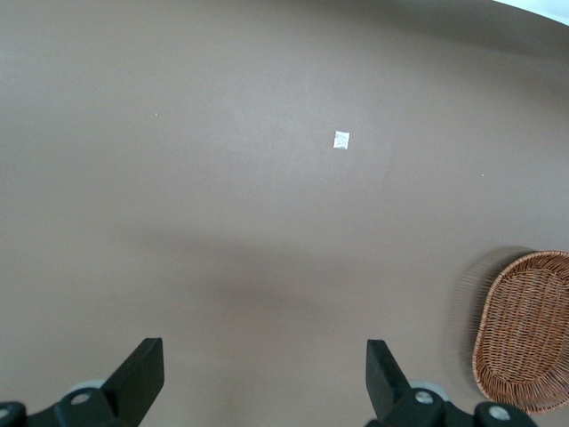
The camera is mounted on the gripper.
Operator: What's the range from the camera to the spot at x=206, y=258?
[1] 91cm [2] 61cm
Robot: 2
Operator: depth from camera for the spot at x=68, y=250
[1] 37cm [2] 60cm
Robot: 2
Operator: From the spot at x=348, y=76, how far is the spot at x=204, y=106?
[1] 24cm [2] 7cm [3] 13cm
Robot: 1
